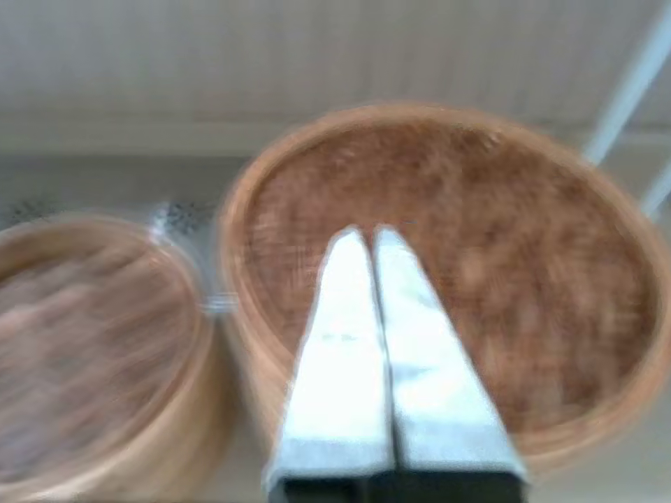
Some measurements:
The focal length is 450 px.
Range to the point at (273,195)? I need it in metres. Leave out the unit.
0.308
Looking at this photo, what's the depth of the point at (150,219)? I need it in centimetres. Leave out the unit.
67.2
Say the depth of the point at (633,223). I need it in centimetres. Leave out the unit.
29.3
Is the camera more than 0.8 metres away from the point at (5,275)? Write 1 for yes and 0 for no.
0
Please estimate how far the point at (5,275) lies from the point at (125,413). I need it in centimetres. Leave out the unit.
19.8
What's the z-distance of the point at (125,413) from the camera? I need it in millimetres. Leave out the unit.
331
